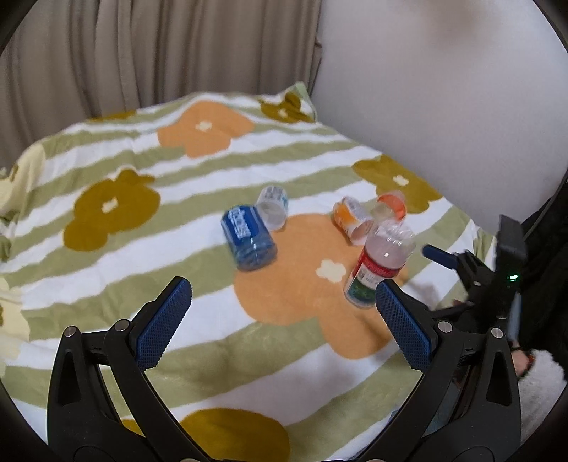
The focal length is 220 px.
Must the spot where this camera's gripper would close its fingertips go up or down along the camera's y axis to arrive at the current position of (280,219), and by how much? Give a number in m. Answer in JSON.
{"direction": "up", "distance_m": 0.040}

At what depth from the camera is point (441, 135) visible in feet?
2.08

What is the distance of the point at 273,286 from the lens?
0.33m

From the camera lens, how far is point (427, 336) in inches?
2.42

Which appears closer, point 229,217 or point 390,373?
point 390,373

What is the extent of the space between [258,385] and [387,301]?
0.21 meters

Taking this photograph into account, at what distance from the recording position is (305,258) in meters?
0.38

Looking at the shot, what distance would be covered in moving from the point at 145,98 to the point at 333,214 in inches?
38.59

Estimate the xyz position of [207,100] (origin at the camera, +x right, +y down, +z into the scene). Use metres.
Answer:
(-0.288, -0.452, 0.682)

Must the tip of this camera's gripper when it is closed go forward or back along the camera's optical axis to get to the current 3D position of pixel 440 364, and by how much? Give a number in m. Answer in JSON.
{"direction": "back", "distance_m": 0.085}

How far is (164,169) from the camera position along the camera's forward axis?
0.52 metres

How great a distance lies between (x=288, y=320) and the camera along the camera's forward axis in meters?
0.29

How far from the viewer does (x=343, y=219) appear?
411mm

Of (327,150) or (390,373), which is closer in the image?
(390,373)

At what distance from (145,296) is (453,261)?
44.7 cm

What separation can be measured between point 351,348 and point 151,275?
0.33 metres

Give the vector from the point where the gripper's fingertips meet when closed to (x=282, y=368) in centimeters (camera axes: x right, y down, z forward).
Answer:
(-0.4, 14.7, 10.0)

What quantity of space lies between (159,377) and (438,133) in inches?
40.67

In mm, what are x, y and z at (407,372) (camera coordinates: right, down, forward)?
(172, 212, 221)

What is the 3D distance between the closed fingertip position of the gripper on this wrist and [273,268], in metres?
0.23

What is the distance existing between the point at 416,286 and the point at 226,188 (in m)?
0.45

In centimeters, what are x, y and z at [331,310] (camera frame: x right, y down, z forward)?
(6.8, 13.1, 30.3)

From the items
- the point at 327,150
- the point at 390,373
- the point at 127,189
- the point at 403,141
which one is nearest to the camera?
the point at 390,373

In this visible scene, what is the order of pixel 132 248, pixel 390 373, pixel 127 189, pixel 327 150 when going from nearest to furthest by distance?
pixel 390 373 → pixel 132 248 → pixel 127 189 → pixel 327 150

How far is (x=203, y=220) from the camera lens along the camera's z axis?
1.341ft

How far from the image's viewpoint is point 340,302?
1.032 feet

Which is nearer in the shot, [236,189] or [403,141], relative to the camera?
[236,189]
